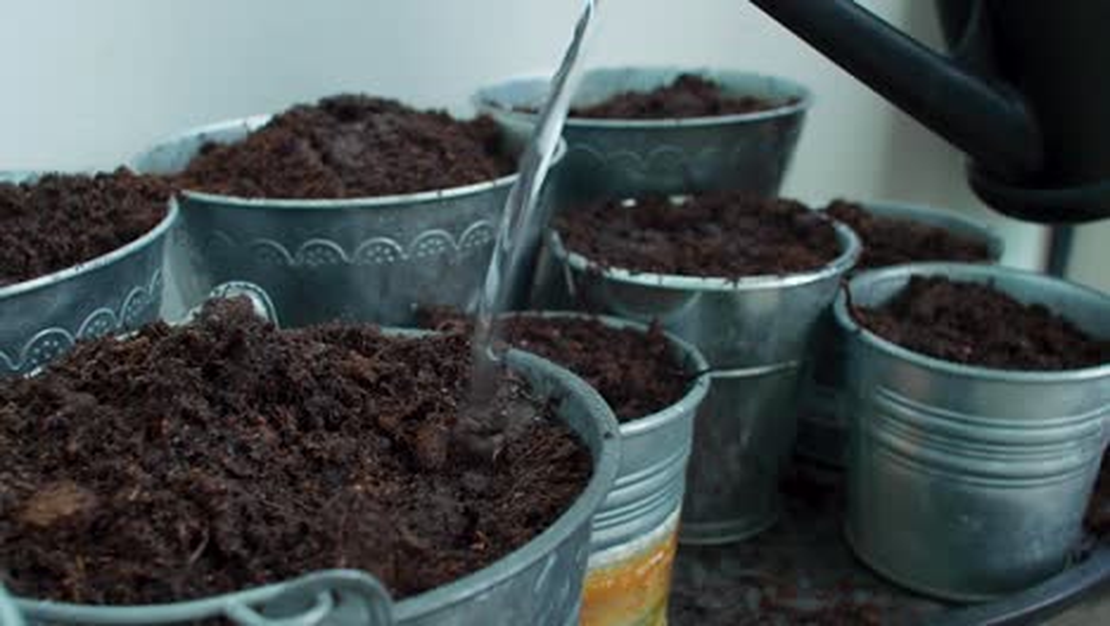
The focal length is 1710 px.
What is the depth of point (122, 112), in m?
0.742
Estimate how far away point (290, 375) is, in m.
0.542
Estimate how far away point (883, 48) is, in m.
0.682
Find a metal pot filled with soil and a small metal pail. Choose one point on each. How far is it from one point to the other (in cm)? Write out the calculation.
Metal pot filled with soil: pixel (340, 209), depth: about 65.4 cm
Small metal pail: pixel (738, 366), depth: about 76.1 cm
Gap in the image plane: about 17.6 cm
Depth gap = 76.1 - 65.4 = 10.7 cm
Total distance = sqrt(gap in the image plane^2 + depth gap^2) = sqrt(17.6^2 + 10.7^2) = 20.6 cm
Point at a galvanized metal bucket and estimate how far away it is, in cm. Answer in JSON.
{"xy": [335, 245], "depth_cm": 66.3}
